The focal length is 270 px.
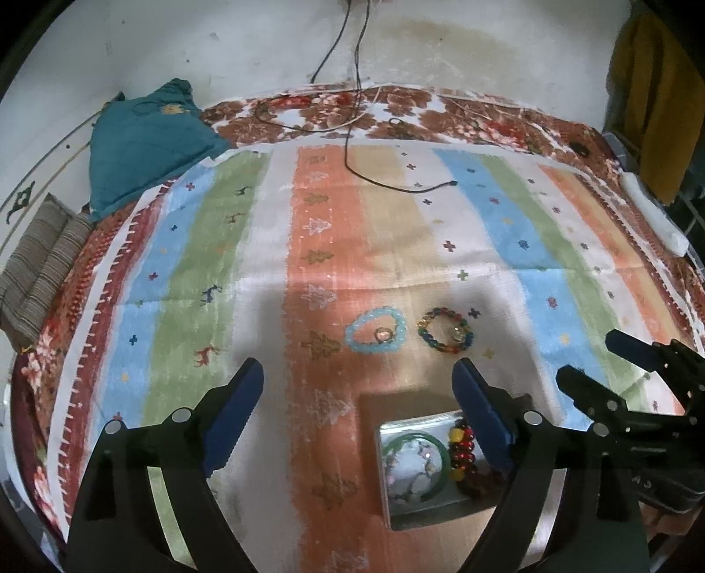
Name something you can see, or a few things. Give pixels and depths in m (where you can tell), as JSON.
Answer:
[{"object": "striped cloth", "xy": [388, 247], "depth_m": 0.375}, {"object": "black cable", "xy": [395, 188]}]

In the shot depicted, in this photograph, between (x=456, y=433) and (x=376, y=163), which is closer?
(x=456, y=433)

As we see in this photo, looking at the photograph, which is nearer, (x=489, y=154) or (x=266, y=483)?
(x=266, y=483)

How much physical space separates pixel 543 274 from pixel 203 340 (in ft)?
1.580

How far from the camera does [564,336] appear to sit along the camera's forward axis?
292 mm

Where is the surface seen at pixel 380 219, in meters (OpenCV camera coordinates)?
(0.036, -0.110, 0.410)

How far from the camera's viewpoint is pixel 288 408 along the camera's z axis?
239mm

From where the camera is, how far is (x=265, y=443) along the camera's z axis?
216mm

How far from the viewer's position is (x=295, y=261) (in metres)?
0.353

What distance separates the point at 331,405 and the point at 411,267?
0.667ft

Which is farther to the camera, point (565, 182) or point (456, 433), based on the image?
point (565, 182)

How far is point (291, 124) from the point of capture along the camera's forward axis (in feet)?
2.041

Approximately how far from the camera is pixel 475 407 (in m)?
0.089

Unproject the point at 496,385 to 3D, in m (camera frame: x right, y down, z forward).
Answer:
(0.156, 0.106, 0.261)

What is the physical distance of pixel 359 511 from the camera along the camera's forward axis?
0.184 m

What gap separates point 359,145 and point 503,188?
337 millimetres

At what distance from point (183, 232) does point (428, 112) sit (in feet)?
2.427

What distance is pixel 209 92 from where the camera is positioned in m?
0.662
